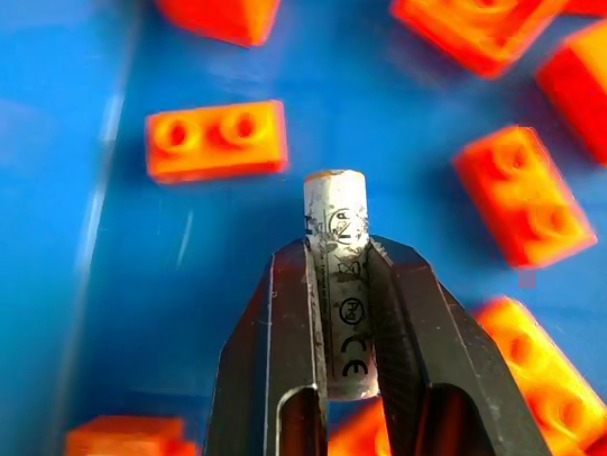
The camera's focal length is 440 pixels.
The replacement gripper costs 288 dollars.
> At what distance from the camera does the point at (515, 61) appear? Roughly is fine. Say it as you would aloud.
Thirteen centimetres.
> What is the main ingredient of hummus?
Chickpeas
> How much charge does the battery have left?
Can't tell from the photo
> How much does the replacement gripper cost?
The replacement gripper costs 288 dollars.
> Which is the far one, the point at (448, 51) or the battery located at (338, 272)?
The point at (448, 51).
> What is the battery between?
The battery is between the two jaws of the gripper.
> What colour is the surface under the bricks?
Blue
